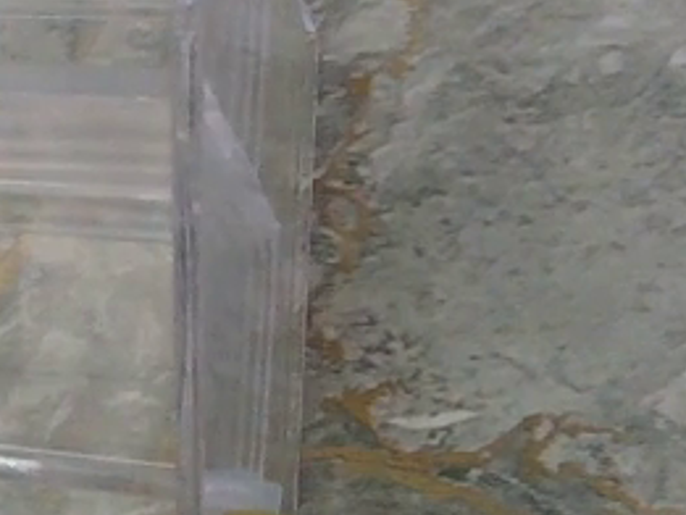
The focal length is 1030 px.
How far away does the spot at (413,1) sit from the point where this was shot? Roughly is fine.
Answer: Around 127 mm.
If you stretched a string from the spot at (382,303) straight to the spot at (340,471), how long would it be? Roughly is fine.
Answer: Around 23 mm.
How far apart, point to point, are the spot at (682,177) and the spot at (27,447)? Roughly is fine.
Answer: Around 91 mm.
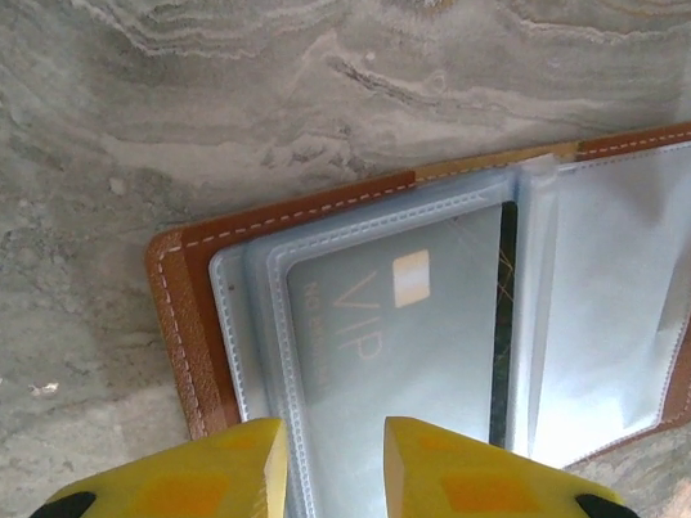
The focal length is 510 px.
How far away does the spot at (596,312) sit from the point where this was shot? Roughly is fine.
Answer: Around 135 mm.
If you stretched a string from the spot at (5,259) straight to the spot at (129,255), how long would it be? Roughly is fine.
Answer: Around 20 mm.
How far apart, point to point, are the spot at (398,332) and the spot at (462,99)? Roughly is fine.
Answer: Around 53 mm.
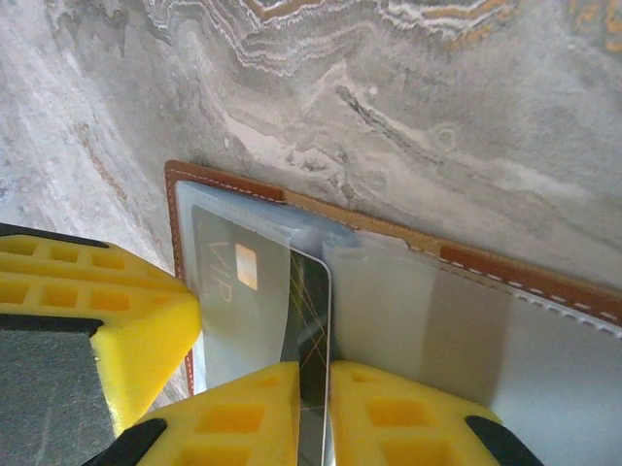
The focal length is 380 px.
How far away does the spot at (289,158) sit from the point where this was shot? Roughly is fine.
Answer: Around 93 mm.
If you stretched a string from the spot at (212,67) straight to the spot at (205,154), how long would it be? Roughly is fine.
Answer: Around 27 mm.
How far apart, point to point, are the spot at (179,22) and the spot at (289,158)? Roughly is fine.
Answer: Around 59 mm.
